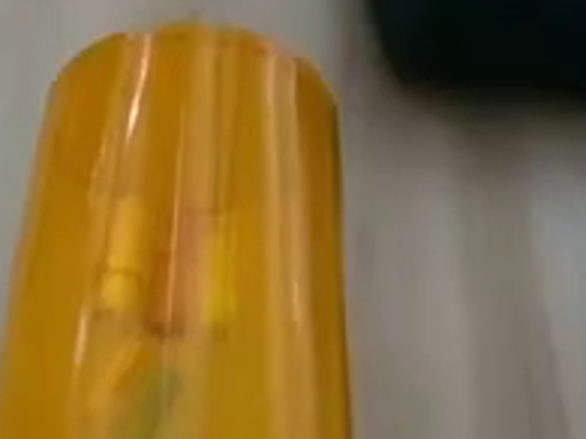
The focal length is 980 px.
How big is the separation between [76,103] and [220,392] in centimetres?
4.1

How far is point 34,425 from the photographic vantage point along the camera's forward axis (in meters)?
0.084

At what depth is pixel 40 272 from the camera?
96 millimetres

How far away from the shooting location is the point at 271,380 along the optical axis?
88 mm

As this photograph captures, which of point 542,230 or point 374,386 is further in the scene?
point 542,230

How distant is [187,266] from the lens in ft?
0.301

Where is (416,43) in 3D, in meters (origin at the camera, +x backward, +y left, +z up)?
(-0.350, -0.038, 0.058)

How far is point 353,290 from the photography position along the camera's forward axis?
321mm

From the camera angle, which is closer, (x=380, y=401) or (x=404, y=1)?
(x=380, y=401)

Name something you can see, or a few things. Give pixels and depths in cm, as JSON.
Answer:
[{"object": "orange pill bottle", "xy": [160, 341], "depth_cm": 8.7}]

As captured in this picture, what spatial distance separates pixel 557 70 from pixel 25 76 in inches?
7.14

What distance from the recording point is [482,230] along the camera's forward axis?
35.0cm

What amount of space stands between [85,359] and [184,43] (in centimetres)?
3.9

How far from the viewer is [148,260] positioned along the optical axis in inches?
3.61

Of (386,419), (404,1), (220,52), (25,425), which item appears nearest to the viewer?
(25,425)

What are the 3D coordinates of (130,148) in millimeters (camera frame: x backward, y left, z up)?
(-100, 17, 7)

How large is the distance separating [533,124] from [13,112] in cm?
18.6

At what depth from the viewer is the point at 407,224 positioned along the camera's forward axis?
34.1 centimetres
